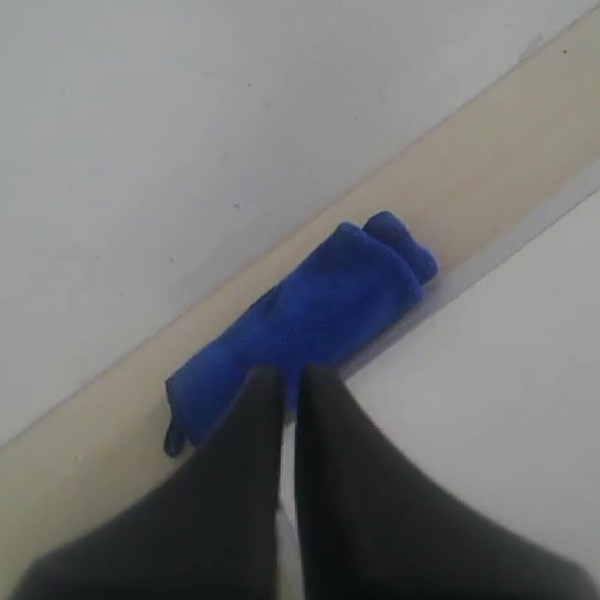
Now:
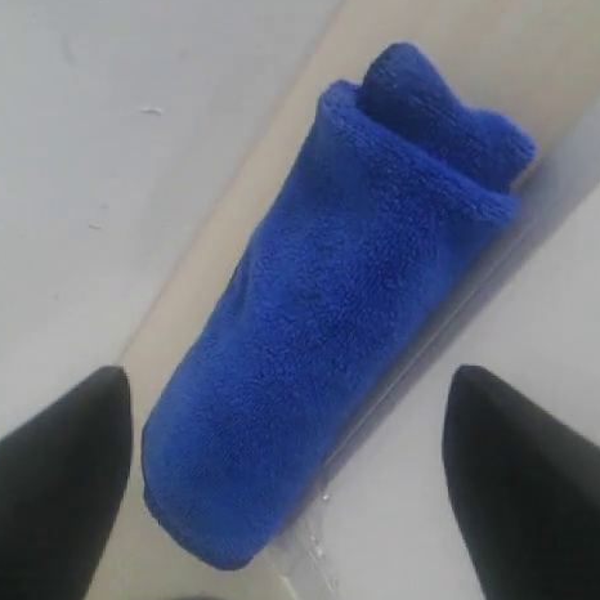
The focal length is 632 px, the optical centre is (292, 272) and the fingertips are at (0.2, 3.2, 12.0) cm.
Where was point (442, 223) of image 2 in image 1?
[397, 285]
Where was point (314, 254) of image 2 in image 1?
[327, 289]
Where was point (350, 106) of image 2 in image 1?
[360, 229]
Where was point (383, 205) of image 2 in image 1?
[372, 271]
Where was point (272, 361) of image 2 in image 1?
[292, 333]
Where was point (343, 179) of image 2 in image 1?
[351, 258]
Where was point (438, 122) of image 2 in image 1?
[402, 244]
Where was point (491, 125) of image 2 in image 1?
[423, 252]
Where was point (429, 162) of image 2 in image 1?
[398, 257]
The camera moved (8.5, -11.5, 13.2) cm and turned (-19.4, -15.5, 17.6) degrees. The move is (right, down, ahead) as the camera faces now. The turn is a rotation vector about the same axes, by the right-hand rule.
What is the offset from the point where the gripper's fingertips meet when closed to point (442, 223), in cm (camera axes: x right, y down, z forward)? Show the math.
Match in image 1: (397, 285)
Lens distortion: small
Corrected for the turn = (397, 285) rotated by (19.4, 15.5, -17.6) degrees = (561, -11)
Parallax in y = -11 - 223 = -234 px
Pixels from centre = -11 - 272 = -283 px
Depth = (focal length * move down - pixels from centre * move ahead) / parallax = (632 * (-11.5) - (-283) * 13.2) / (-234) = (-7268 - (-3735.6)) / (-234) = -3532.4 / (-234) = 15.1 cm
Right of the camera = (x - centre x) * depth / focal length = (442 - 292) * 15.1 / 632 = 3.6 cm
Down from the camera = (y - centre y) * depth / focal length = (223 - 272) * 15.1 / 632 = -1.2 cm
From the fingertips = (right, down, depth) - fingertips = (3.6, -1.2, 15.1) - (0.2, 3.2, 12.0) = (3.4, -4.4, 3.1) cm
Between the fingers? no
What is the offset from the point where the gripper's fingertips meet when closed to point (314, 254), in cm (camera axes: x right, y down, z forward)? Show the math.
Match in image 1: (327, 289)
Lens distortion: small
Corrected for the turn = (327, 289) rotated by (19.4, 15.5, -17.6) degrees = (480, 24)
Parallax in y = 24 - 254 = -230 px
Pixels from centre = 24 - 272 = -248 px
Depth = (focal length * move down - pixels from centre * move ahead) / parallax = (632 * (-11.5) - (-248) * 13.2) / (-230) = (-7268 - (-3273.6)) / (-230) = -3994.4 / (-230) = 17.4 cm
Right of the camera = (x - centre x) * depth / focal length = (314 - 292) * 17.4 / 632 = 0.6 cm
Down from the camera = (y - centre y) * depth / focal length = (254 - 272) * 17.4 / 632 = -0.5 cm
From the fingertips = (right, down, depth) - fingertips = (0.6, -0.5, 17.4) - (0.2, 3.2, 12.0) = (0.4, -3.7, 5.4) cm
Between the fingers? no
